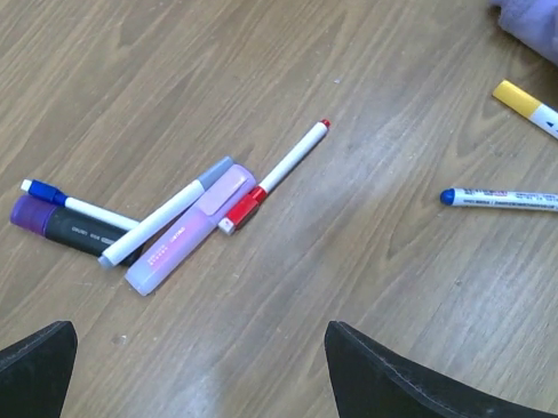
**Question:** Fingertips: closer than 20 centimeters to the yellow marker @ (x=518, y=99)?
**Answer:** no

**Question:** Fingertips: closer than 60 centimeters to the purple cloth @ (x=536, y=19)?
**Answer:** yes

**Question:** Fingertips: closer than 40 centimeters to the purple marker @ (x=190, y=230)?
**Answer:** yes

